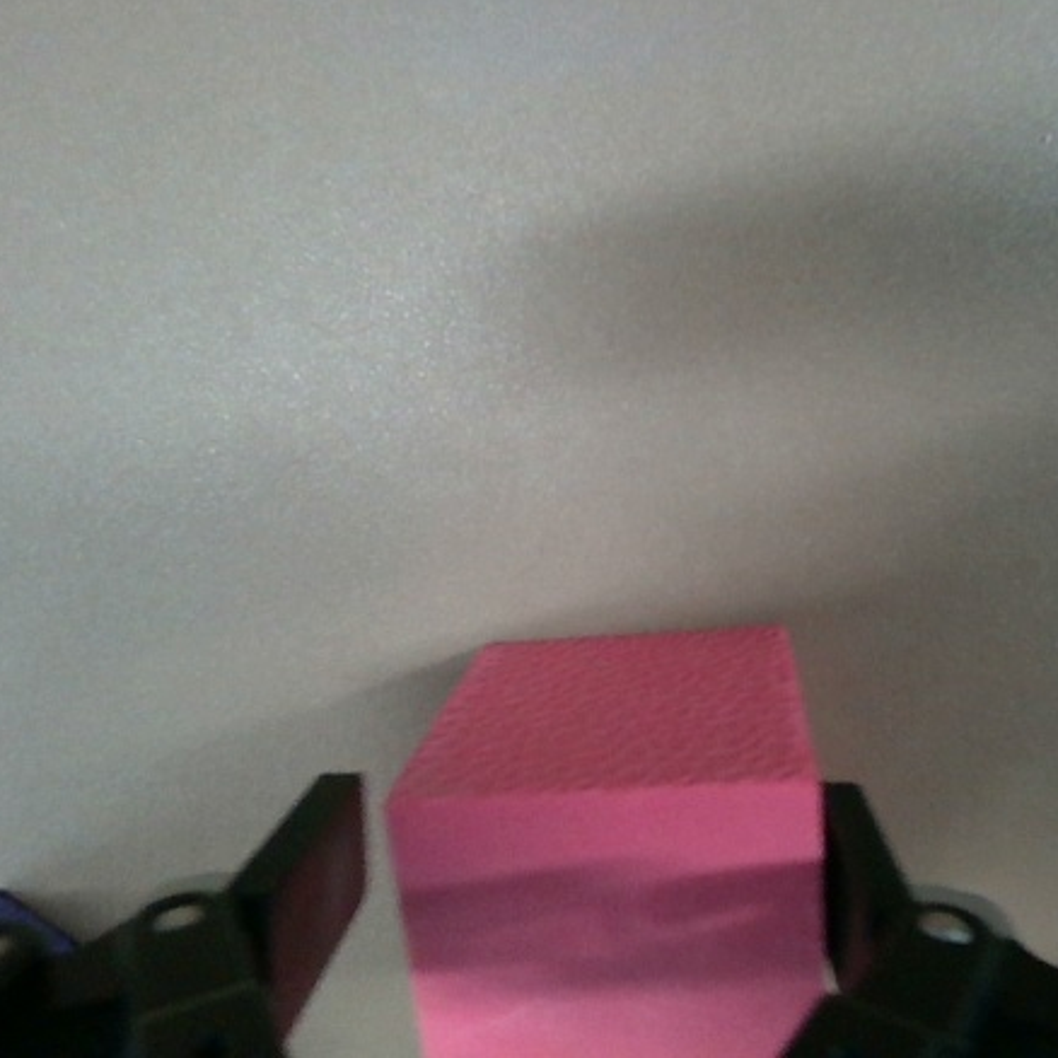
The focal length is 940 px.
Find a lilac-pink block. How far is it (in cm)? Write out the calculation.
Position in the image: (605, 810)
Edges: (392, 847), (820, 842)
Size in the image = √((820 - 392)² + (847 - 842)²) = 428 px
Real size ≈ 6.0 cm
Depth = focal length × real size / size in the image = 940 × 6.0 / 428 = 13.2 cm
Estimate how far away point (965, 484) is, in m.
0.174
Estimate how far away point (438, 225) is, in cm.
17.0
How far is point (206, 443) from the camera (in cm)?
18.1
